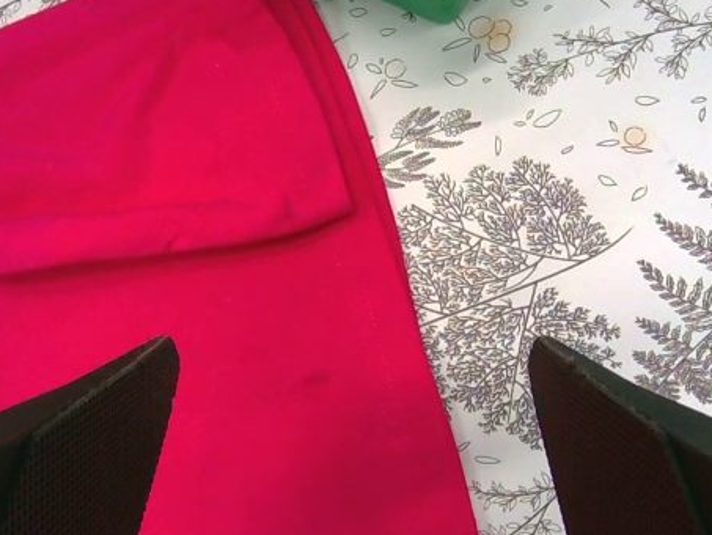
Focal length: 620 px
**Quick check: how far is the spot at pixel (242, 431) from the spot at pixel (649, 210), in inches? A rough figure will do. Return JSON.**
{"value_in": 7}

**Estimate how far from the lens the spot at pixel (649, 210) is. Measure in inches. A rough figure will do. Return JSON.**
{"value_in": 9}

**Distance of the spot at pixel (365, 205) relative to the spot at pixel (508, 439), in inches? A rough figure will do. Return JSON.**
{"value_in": 4}

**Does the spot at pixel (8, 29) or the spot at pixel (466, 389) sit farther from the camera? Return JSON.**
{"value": "spot at pixel (8, 29)"}

